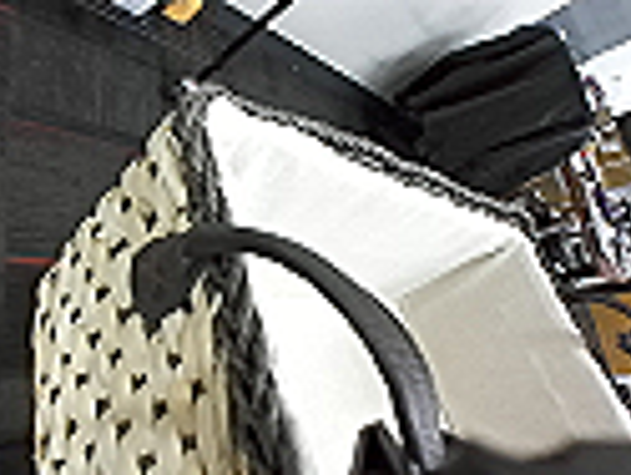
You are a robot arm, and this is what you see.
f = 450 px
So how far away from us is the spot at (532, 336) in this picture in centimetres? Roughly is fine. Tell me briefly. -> The depth is 42cm.
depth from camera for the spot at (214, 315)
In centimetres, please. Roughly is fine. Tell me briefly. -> Its depth is about 17cm.
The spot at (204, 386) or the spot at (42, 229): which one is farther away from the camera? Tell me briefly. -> The spot at (42, 229), I'd say.
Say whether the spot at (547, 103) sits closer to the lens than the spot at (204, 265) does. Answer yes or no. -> No.
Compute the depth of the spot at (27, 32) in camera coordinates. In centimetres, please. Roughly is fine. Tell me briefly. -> Somewhere near 111cm.
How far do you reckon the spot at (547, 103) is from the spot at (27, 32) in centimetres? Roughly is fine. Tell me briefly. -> Roughly 154cm in a straight line.
